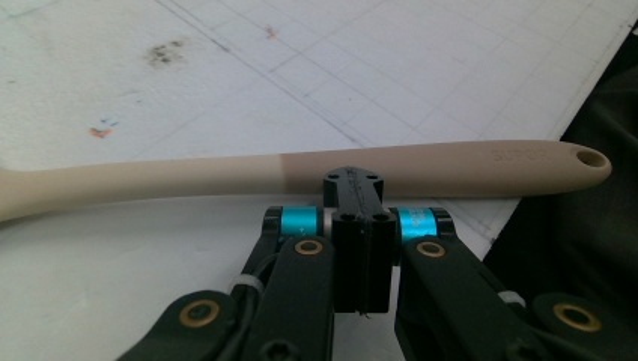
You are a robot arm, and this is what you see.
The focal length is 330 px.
(1) How far away does the spot at (17,18) sit from the point where this was shot? I need it in centimetres. Roughly is fine. Use a full sentence.
Solution: The spot at (17,18) has a depth from the camera of 17 centimetres.
(2) The spot at (230,87) is how far from the camera? I need it in centimetres. Roughly is fine. Use a full sentence.
Solution: From the lens, the spot at (230,87) is about 15 centimetres away.
(3) From this vantage point, how far off is the spot at (590,191)? I need it in centimetres. Roughly is fine. Use a full sentence.
Solution: The spot at (590,191) appears at a camera distance of 22 centimetres.
(4) Ranking the spot at (376,125) and the spot at (459,20) by distance from the camera, which comes out farther? Use a full sentence.
Solution: In this photo, of the spot at (376,125) and the spot at (459,20), the more distant one is the spot at (459,20).
